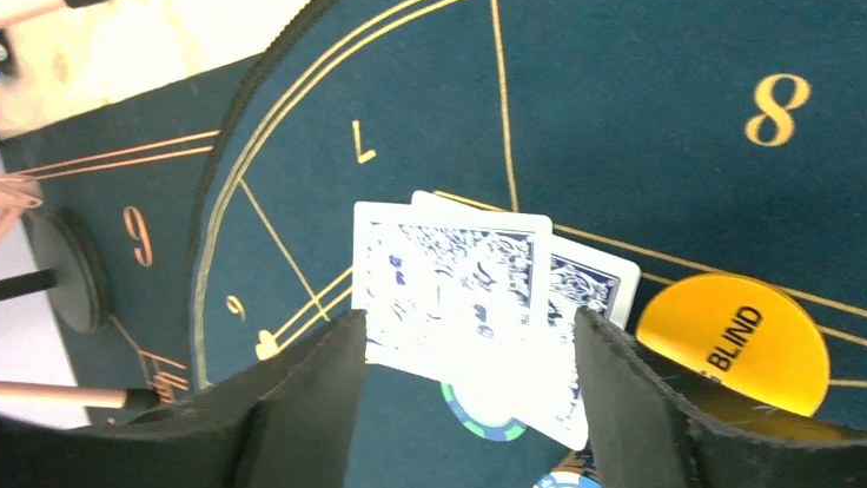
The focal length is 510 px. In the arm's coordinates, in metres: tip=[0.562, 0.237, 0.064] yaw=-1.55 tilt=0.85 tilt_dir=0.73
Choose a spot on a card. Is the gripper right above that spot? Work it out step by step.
Card: at (451, 268)
Where the gripper would land: (520, 322)
Offset right in the image ≈ -0.028 m
Offset up in the image ≈ 0.015 m
Image right, in the arm's axes = (cos(yaw), sin(yaw)) = (cos(-1.55), sin(-1.55)) = (0.021, -1.000)
Image up, in the arm's axes = (-sin(yaw), cos(yaw)) = (1.000, 0.021)
Move = offset right * image right + offset up * image up = -0.028 * (0.021, -1.000) + 0.015 * (1.000, 0.021) = (0.014, 0.028) m
Goal = tip + move = (0.562, 0.237) + (0.014, 0.028) = (0.576, 0.265) m
Distance to move = sqrt(0.014^2 + 0.028^2) = 0.031 m
Lined up (within 0.02 m)? 0.031 >= 0.02, so no
